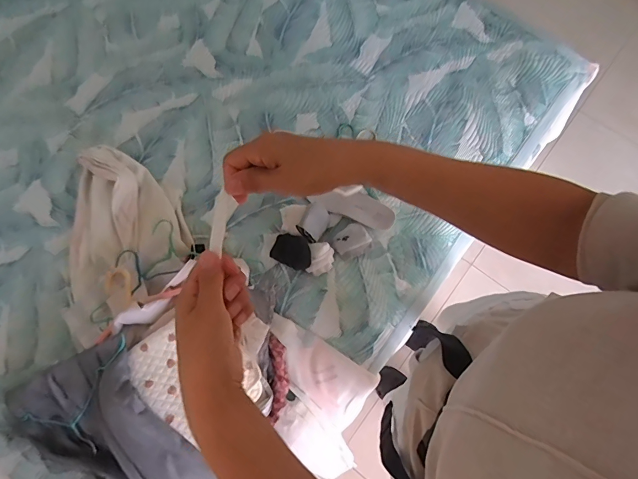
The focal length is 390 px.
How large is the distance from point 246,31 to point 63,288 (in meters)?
0.892

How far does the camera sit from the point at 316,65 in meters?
1.166

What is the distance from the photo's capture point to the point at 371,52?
114.3 cm

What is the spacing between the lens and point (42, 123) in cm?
118.4

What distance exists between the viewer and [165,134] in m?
1.144

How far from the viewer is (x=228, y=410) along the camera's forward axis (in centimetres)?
31.1

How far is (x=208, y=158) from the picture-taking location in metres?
1.114

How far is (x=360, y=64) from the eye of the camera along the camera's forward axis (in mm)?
1138

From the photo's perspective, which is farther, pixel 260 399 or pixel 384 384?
pixel 384 384

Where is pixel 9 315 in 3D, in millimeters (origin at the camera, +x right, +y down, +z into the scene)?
(-751, 187, 1032)

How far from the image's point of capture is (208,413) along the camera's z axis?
0.304 metres

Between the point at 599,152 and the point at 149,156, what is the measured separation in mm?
1597

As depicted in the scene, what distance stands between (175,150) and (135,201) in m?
0.180

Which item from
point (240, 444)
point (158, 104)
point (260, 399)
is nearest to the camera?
point (240, 444)

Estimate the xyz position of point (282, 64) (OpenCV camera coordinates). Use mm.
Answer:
(-104, -520, 1183)

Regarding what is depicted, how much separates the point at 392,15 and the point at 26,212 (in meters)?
1.183

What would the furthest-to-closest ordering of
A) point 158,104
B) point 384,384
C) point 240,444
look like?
1. point 384,384
2. point 158,104
3. point 240,444

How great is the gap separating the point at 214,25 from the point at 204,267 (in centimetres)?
115.2

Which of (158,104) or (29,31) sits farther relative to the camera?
(29,31)

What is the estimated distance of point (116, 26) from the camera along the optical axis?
129.6cm

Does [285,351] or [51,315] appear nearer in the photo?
[285,351]

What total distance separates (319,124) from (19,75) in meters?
0.888

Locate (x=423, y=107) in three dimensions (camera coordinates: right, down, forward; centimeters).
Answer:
(29.4, -36.7, 107.8)
